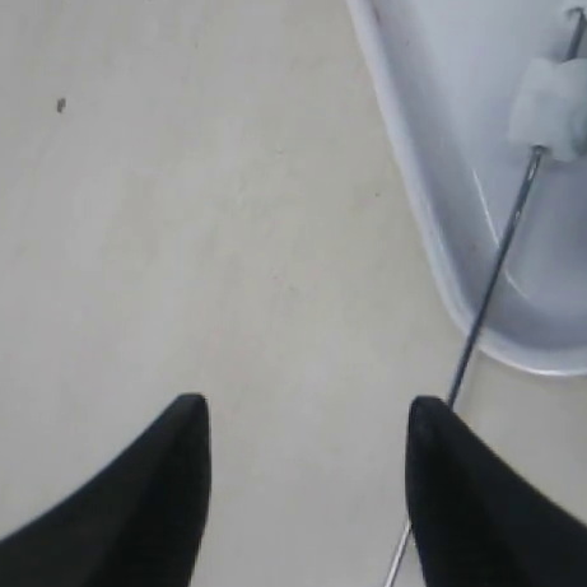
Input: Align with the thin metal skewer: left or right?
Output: right
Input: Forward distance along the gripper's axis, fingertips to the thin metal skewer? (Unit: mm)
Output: 77 mm
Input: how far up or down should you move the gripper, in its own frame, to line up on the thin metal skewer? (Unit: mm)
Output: up 40 mm
